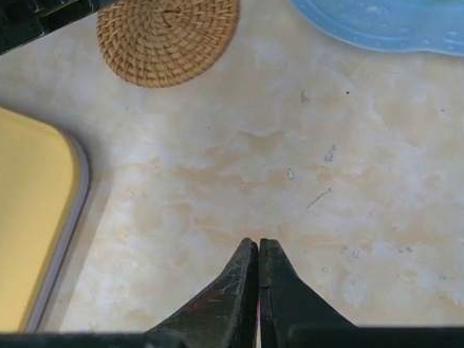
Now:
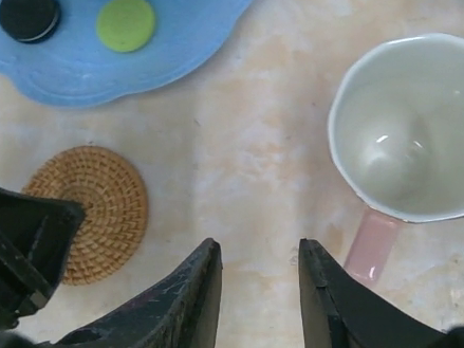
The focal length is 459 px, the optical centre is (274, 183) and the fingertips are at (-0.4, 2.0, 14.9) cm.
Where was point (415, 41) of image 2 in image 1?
out of view
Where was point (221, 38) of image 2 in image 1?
out of view
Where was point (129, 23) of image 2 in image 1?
out of view
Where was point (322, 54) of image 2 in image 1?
out of view
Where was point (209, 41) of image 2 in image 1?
out of view
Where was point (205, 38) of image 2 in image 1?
out of view
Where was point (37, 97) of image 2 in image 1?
[312, 17]
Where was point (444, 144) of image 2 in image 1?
out of view
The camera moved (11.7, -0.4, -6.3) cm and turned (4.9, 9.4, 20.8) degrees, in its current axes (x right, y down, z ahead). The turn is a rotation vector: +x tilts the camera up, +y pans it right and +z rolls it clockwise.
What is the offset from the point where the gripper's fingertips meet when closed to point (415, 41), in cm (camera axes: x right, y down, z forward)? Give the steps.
Same point in image 1: out of view, so can't triangulate
Depth by eye ≈ 20.2 cm
Right of the camera = (x − centre x) × depth / focal length = (415 − 274) × 20.2 / 459 = 6.2 cm
Down from the camera = (y − centre y) × depth / focal length = (41 − 183) × 20.2 / 459 = -6.2 cm
Offset = (right, down, depth) − fingertips = (6.2, -6.2, 20.2) − (-0.4, 2.0, 14.9) = (6.6, -8.2, 5.3) cm
Would closing now pinch that exact spot? no
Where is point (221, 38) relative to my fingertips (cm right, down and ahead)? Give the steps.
Same point in image 1: out of view, so can't triangulate
Depth by eye ≈ 31.4 cm
Right of the camera = (x − centre x) × depth / focal length = (221 − 274) × 31.4 / 459 = -3.6 cm
Down from the camera = (y − centre y) × depth / focal length = (38 − 183) × 31.4 / 459 = -9.9 cm
Offset = (right, down, depth) − fingertips = (-3.6, -9.9, 31.4) − (-0.4, 2.0, 14.9) = (-3.2, -11.9, 16.5) cm
Would closing now pinch that exact spot? no
